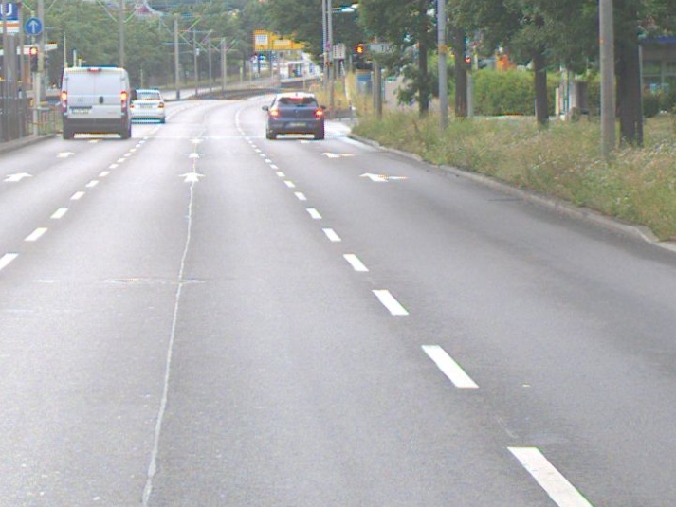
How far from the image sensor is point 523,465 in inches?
547

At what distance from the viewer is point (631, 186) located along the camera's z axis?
1570 inches

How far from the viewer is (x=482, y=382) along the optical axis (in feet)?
59.0

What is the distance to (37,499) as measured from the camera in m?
12.6

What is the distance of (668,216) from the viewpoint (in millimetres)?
35703

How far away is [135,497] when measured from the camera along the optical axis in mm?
12773

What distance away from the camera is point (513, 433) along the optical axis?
49.9ft

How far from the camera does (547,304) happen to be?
81.3 feet

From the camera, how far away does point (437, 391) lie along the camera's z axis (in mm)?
17214
